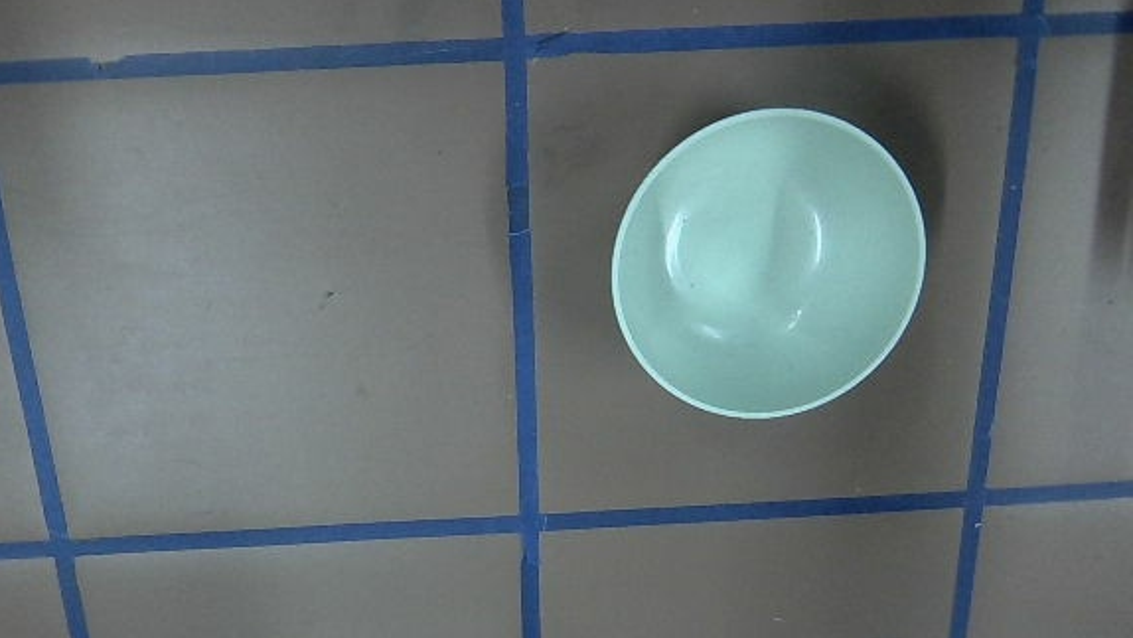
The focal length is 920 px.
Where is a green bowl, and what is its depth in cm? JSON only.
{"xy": [770, 257], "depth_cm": 43.7}
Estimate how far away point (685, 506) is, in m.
0.484
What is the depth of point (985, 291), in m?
0.454
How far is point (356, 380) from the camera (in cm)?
45.8
